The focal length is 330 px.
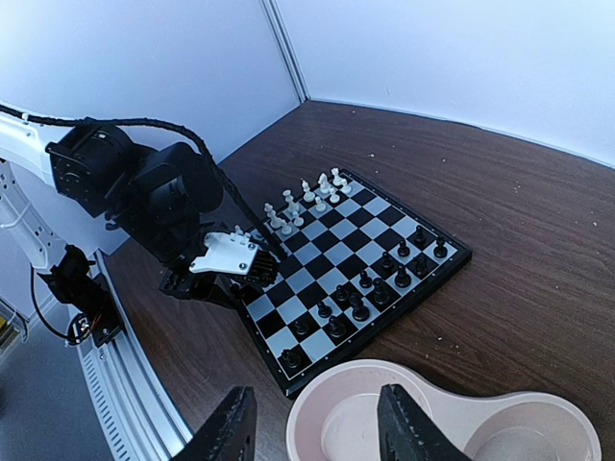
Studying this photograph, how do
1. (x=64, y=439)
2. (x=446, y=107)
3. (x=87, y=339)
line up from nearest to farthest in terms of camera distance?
(x=64, y=439), (x=87, y=339), (x=446, y=107)

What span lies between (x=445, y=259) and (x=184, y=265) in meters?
0.31

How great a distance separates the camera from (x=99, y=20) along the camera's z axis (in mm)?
502

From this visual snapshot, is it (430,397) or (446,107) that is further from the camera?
(446,107)

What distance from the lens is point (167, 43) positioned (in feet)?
2.08

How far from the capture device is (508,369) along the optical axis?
27.4 centimetres

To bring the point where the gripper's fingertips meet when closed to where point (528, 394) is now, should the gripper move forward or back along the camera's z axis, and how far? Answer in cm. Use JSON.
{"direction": "forward", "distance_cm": 11.9}

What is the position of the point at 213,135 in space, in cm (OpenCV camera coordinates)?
(-26.1, -24.5, 81.3)

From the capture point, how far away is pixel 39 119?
0.24 meters

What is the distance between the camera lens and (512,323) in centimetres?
30.6

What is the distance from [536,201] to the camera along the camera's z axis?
40.8 cm

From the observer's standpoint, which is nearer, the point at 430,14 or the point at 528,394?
the point at 528,394

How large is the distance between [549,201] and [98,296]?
2.543 feet

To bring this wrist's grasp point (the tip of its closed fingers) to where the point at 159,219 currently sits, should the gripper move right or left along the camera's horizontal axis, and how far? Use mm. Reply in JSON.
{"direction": "left", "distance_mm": 148}

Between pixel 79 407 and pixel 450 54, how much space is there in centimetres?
91.5

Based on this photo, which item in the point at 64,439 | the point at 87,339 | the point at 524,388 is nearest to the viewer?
the point at 524,388

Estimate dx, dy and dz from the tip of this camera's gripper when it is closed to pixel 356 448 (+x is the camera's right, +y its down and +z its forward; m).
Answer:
(0.040, 0.158, 0.171)

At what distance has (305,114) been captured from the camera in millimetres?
833

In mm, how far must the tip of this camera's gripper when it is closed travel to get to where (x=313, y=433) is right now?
230

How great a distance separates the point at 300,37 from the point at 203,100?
12.42 inches

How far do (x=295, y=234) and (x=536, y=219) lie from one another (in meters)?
0.36

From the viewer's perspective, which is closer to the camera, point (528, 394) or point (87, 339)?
point (528, 394)

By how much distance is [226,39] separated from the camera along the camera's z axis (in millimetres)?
731

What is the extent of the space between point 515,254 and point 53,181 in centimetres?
53.7

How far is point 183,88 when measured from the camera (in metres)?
0.71

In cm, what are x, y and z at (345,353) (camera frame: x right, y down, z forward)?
(3.5, 13.6, 33.5)

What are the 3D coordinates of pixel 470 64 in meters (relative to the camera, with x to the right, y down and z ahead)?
(0.303, -0.314, 0.521)
